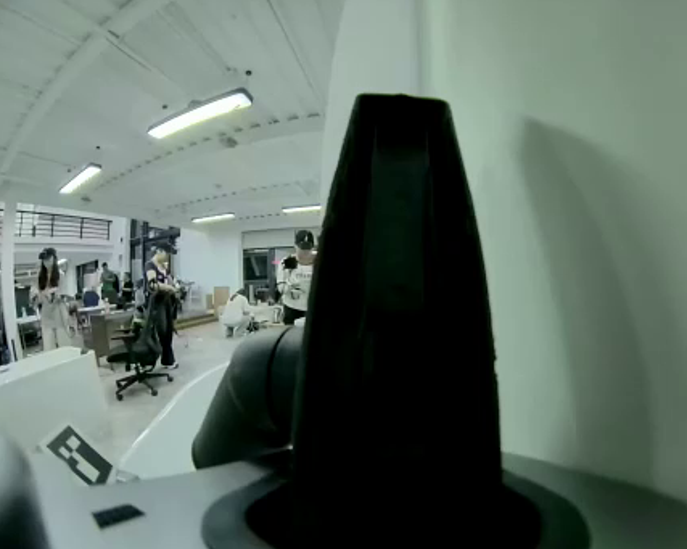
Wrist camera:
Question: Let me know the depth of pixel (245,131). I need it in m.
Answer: about 2.81 m

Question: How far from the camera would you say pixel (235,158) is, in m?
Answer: about 3.51 m

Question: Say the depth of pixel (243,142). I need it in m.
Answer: about 2.85 m

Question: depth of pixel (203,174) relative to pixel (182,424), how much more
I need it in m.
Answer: about 3.15 m

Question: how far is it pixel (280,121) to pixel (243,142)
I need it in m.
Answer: about 0.52 m

